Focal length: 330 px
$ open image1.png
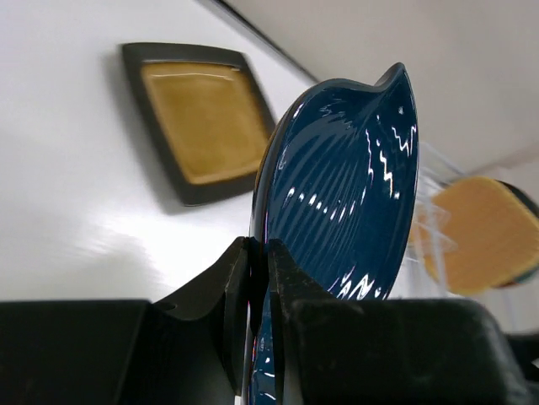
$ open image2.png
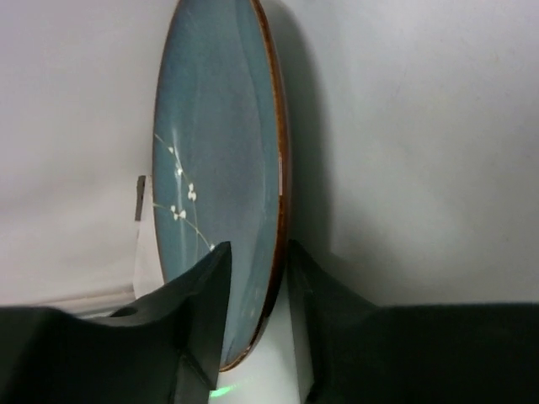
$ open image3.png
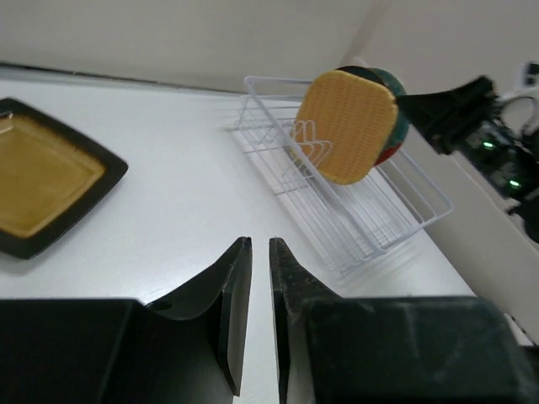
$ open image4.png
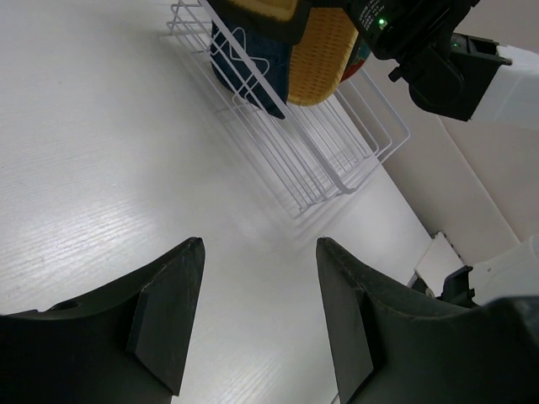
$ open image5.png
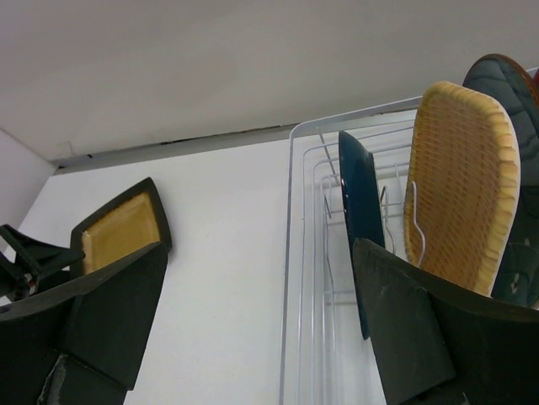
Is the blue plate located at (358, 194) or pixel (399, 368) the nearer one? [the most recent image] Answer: pixel (399, 368)
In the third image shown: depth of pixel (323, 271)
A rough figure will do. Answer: 0.56 metres
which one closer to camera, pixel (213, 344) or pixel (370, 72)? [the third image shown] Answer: pixel (213, 344)
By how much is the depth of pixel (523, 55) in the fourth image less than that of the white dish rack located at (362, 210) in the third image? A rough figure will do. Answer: 0.43 metres
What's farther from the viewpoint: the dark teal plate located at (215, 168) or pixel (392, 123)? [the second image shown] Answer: the dark teal plate located at (215, 168)
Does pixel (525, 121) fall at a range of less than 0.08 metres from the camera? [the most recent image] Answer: no
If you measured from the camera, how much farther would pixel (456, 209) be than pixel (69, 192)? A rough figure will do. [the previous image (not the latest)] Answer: 0.41 metres
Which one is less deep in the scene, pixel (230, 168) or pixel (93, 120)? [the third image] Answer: pixel (93, 120)
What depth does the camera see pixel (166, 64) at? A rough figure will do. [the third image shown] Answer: 0.66 metres
